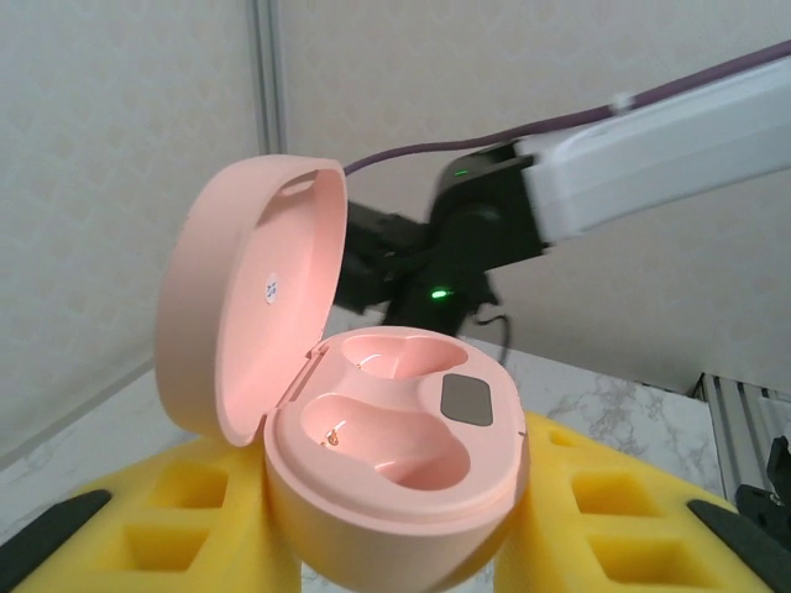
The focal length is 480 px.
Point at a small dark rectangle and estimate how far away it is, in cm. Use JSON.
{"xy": [465, 402], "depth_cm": 7.8}
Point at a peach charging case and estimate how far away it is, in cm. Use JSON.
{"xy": [391, 426], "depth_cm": 7.5}
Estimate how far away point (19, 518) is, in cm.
45.7
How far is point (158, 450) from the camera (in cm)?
53.7
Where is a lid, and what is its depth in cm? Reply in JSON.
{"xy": [251, 278], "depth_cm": 7.6}
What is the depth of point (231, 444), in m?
0.063
